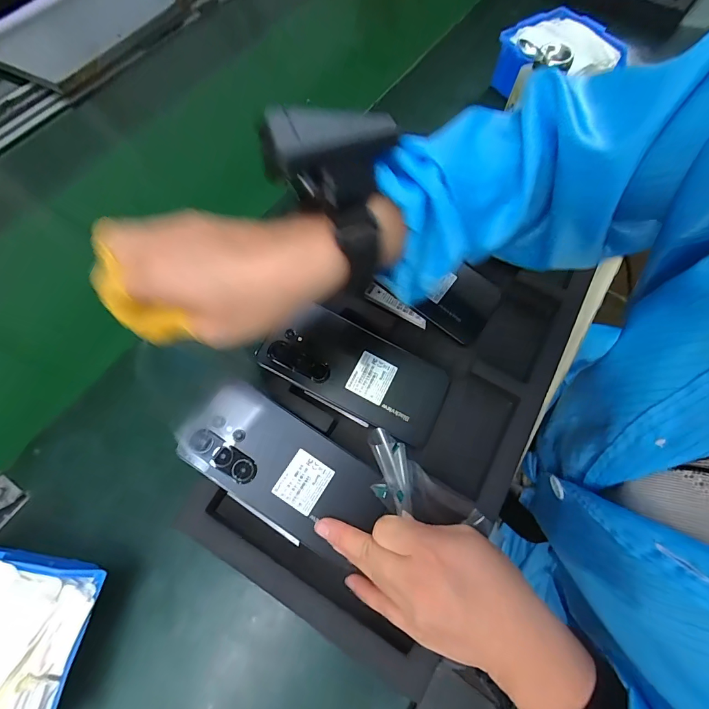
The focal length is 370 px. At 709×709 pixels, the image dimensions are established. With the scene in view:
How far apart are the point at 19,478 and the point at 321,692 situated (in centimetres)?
31.6

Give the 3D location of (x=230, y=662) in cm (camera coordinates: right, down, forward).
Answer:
(-9.3, 23.4, 29.1)

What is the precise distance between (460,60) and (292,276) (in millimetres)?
605

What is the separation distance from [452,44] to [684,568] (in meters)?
0.724

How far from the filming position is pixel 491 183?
0.224 metres

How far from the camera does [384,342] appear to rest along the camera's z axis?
0.360 metres

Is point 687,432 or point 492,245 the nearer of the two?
point 687,432

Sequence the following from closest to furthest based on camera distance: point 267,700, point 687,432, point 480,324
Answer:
1. point 687,432
2. point 267,700
3. point 480,324

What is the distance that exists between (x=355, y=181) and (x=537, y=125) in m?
0.128

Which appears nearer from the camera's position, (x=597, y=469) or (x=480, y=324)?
(x=597, y=469)

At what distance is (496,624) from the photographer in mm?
230

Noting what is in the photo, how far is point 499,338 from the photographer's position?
0.380 m

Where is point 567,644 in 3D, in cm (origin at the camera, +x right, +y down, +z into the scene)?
(12.7, 17.3, 22.4)

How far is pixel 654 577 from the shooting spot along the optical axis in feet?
0.583

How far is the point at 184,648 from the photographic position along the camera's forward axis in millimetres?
296

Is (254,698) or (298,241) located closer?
(298,241)

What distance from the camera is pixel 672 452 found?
182mm

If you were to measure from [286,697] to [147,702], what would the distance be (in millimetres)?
104

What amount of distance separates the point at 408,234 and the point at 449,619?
0.234m

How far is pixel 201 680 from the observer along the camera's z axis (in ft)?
0.939

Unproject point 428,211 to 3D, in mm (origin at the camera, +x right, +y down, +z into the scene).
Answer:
(42, -81, 210)

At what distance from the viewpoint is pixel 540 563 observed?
412 mm

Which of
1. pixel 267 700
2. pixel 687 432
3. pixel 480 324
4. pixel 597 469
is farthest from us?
pixel 480 324
